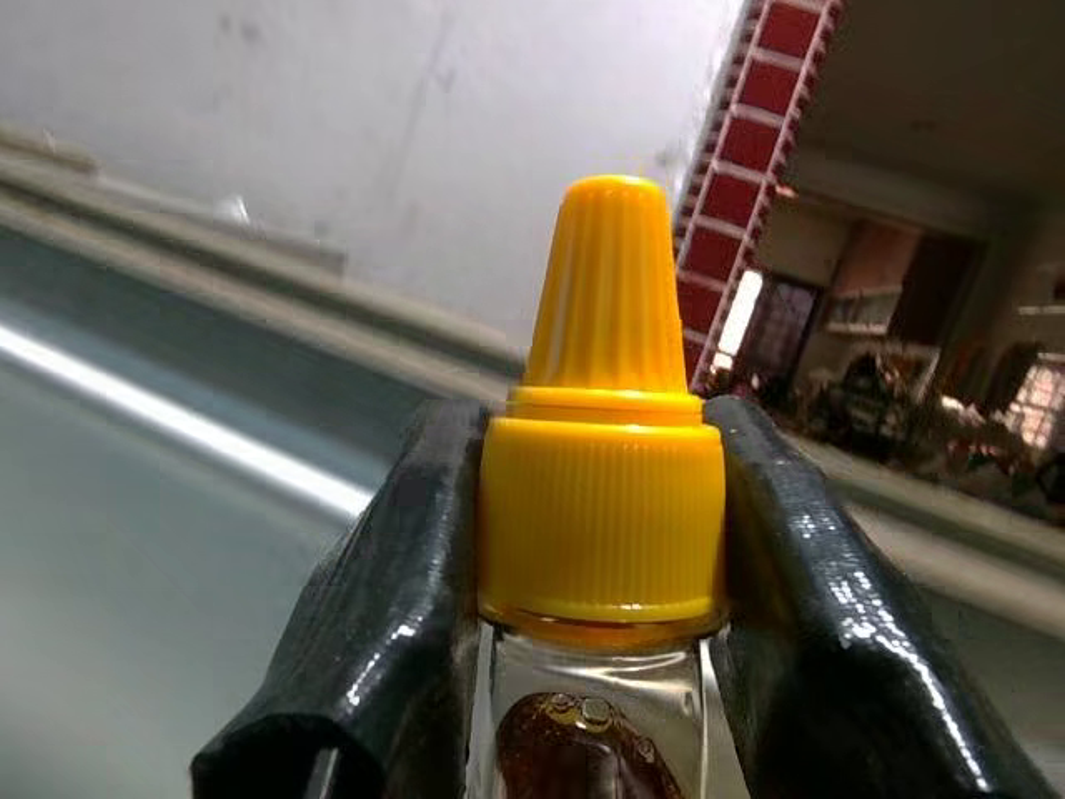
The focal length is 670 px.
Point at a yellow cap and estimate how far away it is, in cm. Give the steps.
Location: (601, 508)
Edge pixels: (599, 622), (603, 178)
Size in pixels = √((603 - 599)² + (622 - 178)²) = 444 px
Real size ≈ 4.8 cm
Distance = focal length × real size / size in pixels = 670 × 4.8 / 444 = 7.2 cm
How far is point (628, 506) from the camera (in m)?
0.069
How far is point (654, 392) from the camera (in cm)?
7.3
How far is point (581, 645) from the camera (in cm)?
7.2
